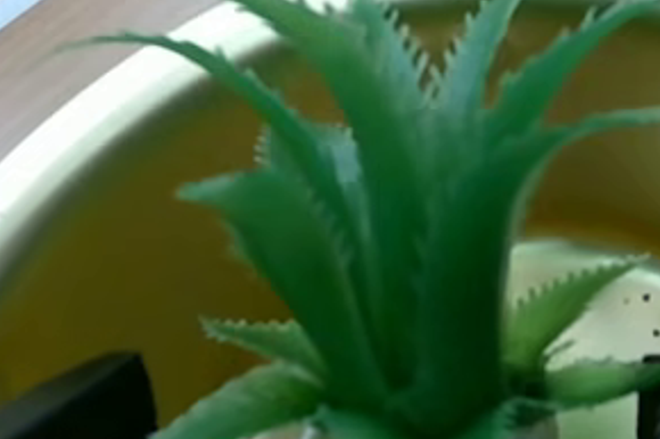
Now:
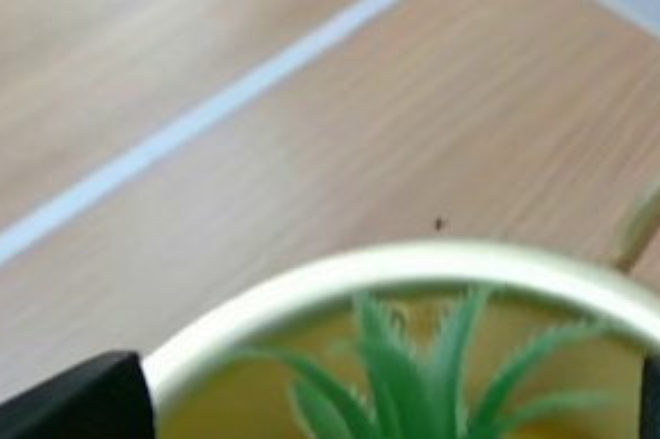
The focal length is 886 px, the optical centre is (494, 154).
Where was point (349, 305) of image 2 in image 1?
[334, 36]
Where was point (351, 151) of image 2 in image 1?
out of view
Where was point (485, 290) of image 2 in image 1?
out of view
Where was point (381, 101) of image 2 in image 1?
out of view
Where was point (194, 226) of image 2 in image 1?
[184, 1]
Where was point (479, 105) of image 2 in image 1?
out of view
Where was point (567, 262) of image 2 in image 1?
out of view
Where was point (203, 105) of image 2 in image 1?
out of view
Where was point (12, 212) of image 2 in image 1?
out of view
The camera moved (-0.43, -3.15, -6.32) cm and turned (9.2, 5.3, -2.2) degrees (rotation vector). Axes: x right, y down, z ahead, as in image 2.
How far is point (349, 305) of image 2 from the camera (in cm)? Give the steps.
Match in image 1: (334, 36)
Lens distortion: small
Corrected for the turn = (334, 36) rotated by (-9.2, -5.3, 2.2) degrees = (251, 170)
Shift in y = 170 − 305 = -135 px
Pixels from centre = 170 − 154 = 16 px
Depth = (focal length × move down − pixels from centre × move ahead) / shift = (886 × (-3.15) − 16 × (-6.32)) / (-135) = (-2790.9 − (-101.12)) / (-135) = -2689.78 / (-135) = 19.9 cm
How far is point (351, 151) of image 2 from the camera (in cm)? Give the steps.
Match in image 1: out of view, so can't triangulate
Estimated depth ≈ 31.6 cm
